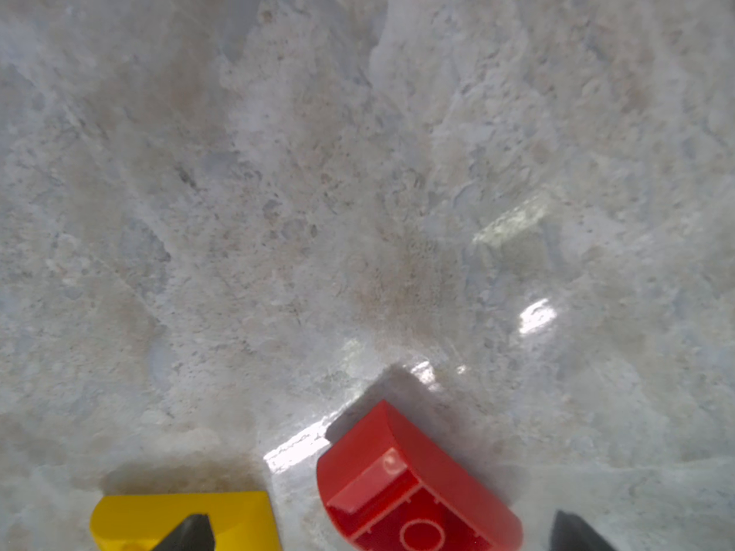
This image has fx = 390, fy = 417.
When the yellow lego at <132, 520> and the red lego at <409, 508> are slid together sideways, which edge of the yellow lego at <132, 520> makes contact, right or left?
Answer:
Right.
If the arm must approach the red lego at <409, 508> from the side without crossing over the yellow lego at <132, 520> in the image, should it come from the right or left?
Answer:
Right.
